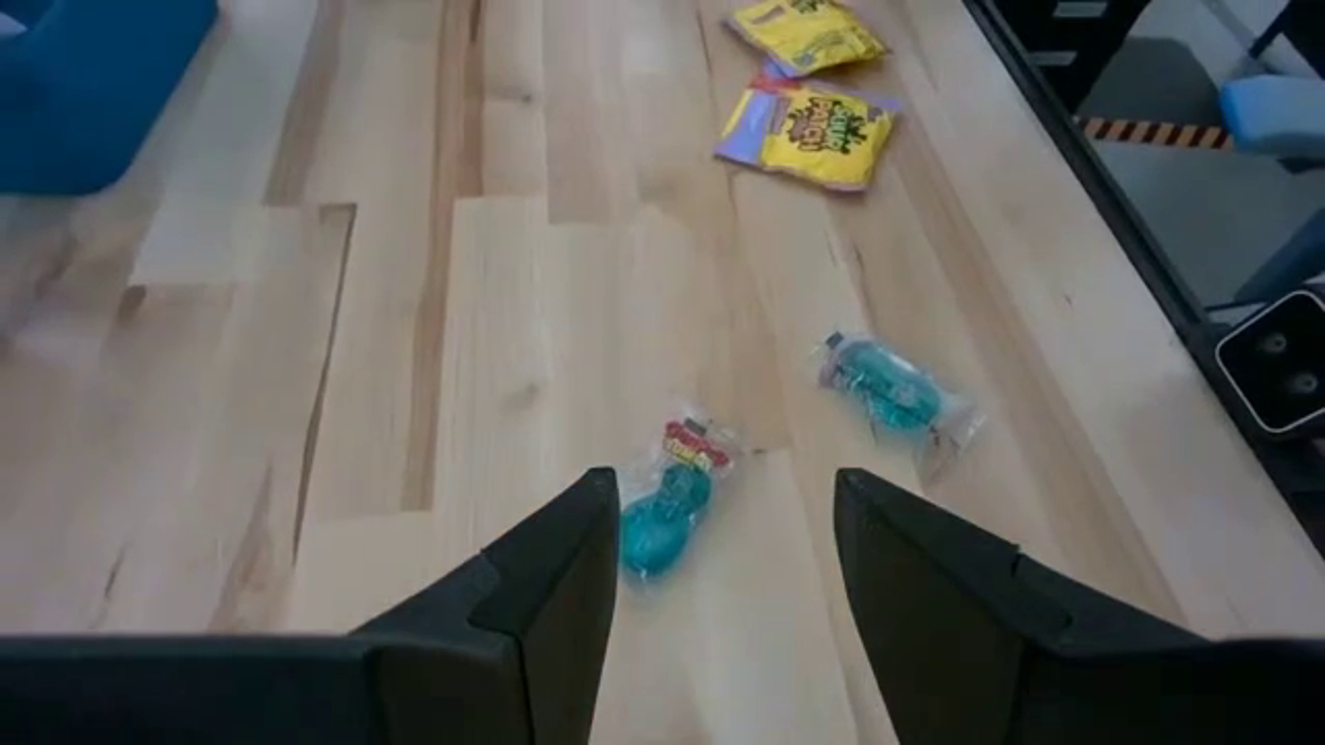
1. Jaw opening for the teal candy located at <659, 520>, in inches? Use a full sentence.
The teal candy located at <659, 520> is approximately 0.8in in width.
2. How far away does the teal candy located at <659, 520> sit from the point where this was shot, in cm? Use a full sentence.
The teal candy located at <659, 520> is at a depth of 22.5cm.
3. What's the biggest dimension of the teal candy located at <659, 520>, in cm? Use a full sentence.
Based on the photo, the length of the teal candy located at <659, 520> is estimated at 4.0cm.
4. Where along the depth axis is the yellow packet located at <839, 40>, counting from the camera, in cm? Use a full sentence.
The camera sees the yellow packet located at <839, 40> at a depth of 38.5cm.
